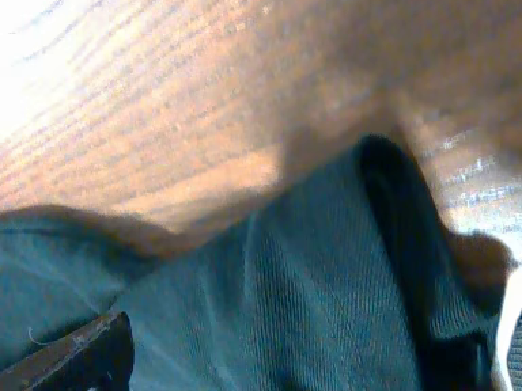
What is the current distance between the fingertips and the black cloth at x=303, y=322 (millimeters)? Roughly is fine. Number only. 9
